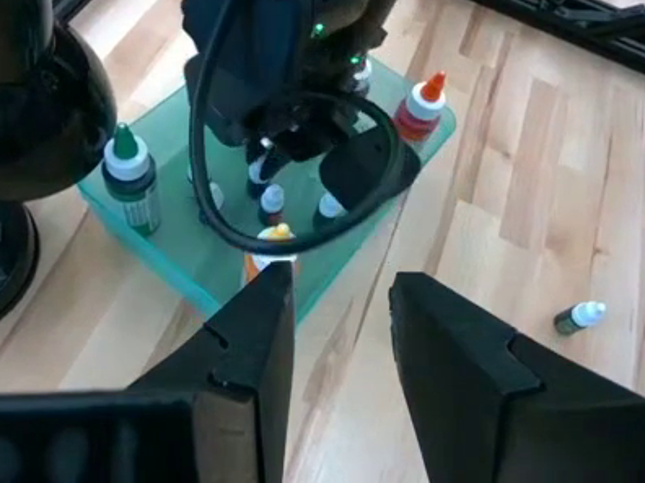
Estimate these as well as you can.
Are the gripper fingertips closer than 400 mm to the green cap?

Yes

